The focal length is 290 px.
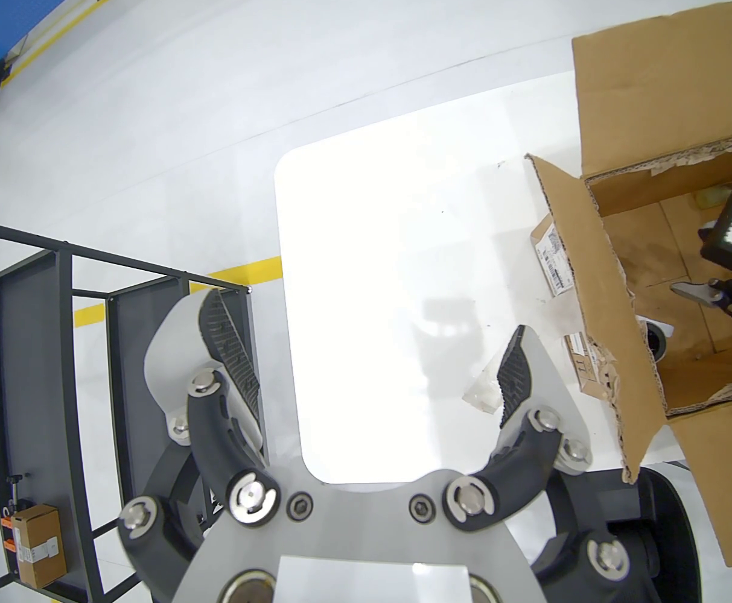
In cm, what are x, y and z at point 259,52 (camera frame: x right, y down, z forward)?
(-53.4, -125.7, 139.0)

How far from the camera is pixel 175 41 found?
154.7 cm

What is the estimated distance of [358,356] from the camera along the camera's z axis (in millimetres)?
467

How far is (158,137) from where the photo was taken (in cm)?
147.6

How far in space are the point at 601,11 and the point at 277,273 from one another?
168.5cm

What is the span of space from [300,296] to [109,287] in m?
1.572

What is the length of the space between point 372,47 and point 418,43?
0.205 m

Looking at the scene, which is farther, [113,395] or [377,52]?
[377,52]

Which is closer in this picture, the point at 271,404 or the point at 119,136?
the point at 271,404

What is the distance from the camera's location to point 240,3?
4.803 ft

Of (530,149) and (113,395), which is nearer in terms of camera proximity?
(530,149)

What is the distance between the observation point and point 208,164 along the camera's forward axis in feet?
4.488

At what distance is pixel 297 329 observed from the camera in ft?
1.625

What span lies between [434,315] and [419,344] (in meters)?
0.050

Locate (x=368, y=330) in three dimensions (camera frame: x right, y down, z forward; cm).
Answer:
(0.4, 4.7, 46.8)

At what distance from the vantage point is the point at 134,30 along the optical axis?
166.3 cm

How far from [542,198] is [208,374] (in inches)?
19.66

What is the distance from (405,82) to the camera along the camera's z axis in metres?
1.195

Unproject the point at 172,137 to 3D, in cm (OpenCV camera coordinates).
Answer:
(-101.6, -86.4, 144.9)

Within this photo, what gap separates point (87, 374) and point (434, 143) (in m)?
1.959

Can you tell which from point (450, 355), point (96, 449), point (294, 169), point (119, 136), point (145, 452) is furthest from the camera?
point (119, 136)

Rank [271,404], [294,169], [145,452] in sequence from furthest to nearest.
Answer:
[271,404] > [145,452] > [294,169]

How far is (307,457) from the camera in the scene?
1.520 ft
